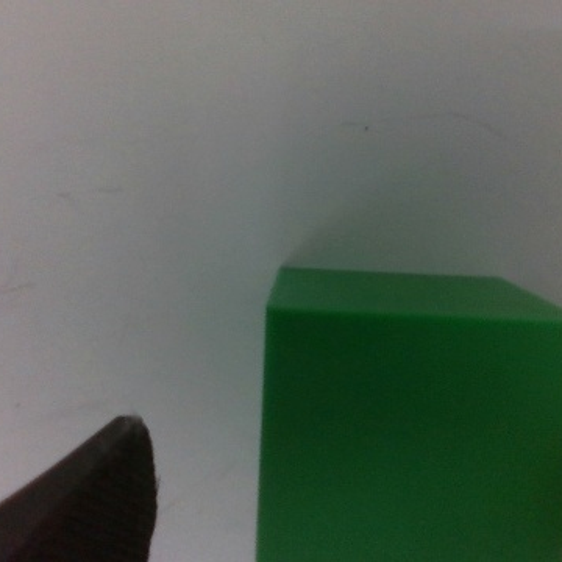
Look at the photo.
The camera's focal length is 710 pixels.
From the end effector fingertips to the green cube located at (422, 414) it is 14 mm.
